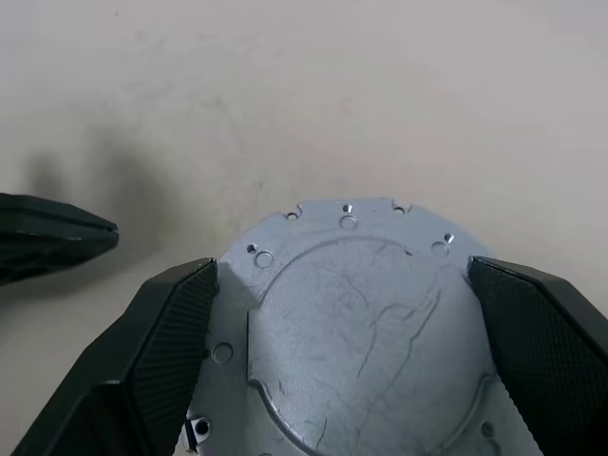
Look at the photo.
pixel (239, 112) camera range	20 cm
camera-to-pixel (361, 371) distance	8 cm
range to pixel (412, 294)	9 cm
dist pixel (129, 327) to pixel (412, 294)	6 cm
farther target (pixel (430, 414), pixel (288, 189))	pixel (288, 189)
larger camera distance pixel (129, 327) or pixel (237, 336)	pixel (237, 336)
